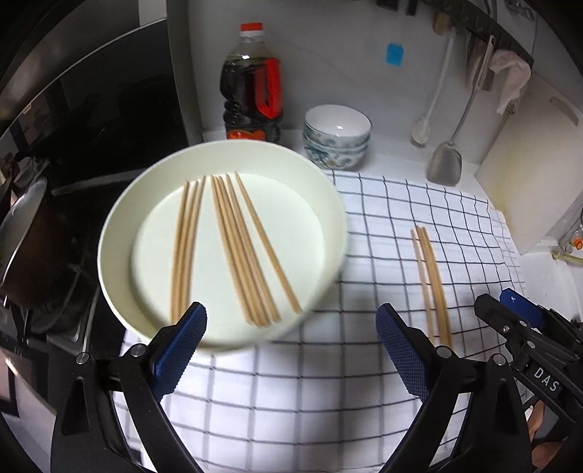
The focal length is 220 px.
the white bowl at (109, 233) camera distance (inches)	8.2
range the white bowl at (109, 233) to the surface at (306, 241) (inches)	9.9
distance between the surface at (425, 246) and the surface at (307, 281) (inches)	8.2
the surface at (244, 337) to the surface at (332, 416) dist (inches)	5.0
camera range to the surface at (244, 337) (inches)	8.2
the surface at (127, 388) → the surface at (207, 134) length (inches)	18.6
